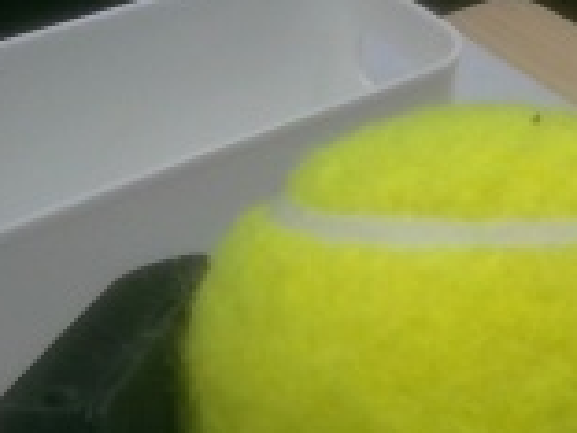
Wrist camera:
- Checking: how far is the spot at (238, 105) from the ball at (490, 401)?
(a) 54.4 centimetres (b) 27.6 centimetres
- (b)
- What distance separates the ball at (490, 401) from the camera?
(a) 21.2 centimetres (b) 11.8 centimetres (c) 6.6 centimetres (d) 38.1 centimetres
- (c)
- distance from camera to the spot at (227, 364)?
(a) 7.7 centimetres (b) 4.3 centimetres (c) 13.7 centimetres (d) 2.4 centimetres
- (a)
